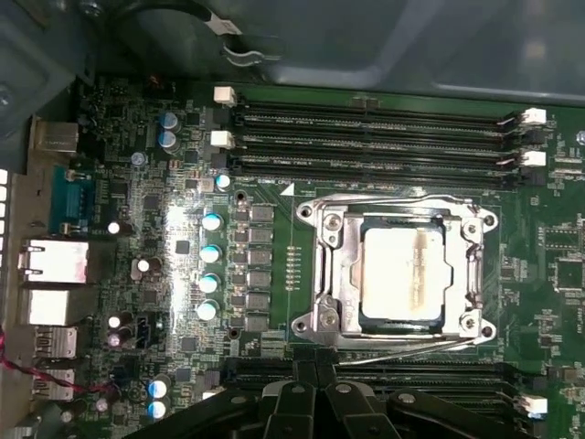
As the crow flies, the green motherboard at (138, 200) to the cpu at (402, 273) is 13.3 centimeters.
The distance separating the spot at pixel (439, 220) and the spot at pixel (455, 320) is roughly 5.0 centimeters.
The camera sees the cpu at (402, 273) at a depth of 17.4 centimeters.
